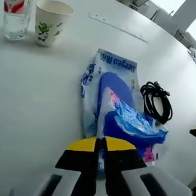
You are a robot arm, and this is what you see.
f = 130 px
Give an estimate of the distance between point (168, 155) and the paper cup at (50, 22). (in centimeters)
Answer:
35.5
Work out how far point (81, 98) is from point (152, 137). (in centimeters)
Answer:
12.8
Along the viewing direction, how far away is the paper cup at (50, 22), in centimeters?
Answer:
17.5
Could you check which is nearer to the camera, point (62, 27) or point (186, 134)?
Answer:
point (62, 27)
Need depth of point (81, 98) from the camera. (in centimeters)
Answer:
20.9
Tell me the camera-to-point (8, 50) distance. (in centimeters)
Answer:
18.2
